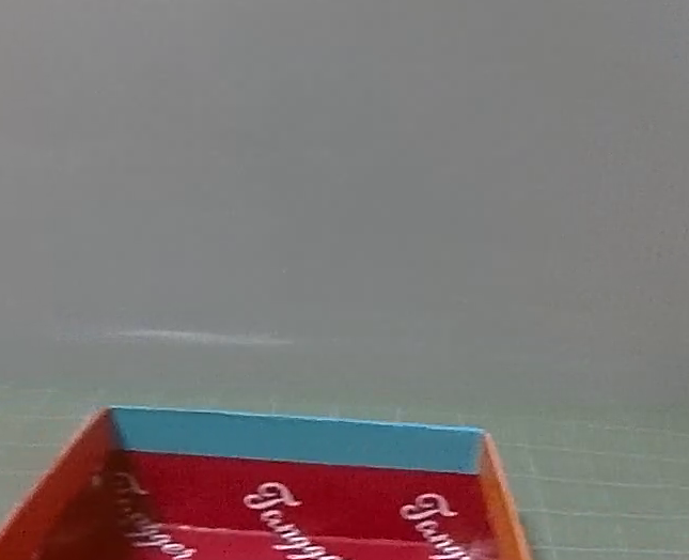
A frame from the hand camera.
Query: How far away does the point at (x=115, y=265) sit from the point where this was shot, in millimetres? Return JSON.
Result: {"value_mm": 553}
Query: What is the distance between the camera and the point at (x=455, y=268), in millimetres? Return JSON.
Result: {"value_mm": 531}
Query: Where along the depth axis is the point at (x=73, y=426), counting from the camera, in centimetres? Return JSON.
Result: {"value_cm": 44.1}
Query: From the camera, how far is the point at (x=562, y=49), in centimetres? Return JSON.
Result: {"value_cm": 49.5}
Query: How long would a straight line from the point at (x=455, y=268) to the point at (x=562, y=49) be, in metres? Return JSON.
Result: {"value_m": 0.164}
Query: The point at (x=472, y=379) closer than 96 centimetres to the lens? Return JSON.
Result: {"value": true}
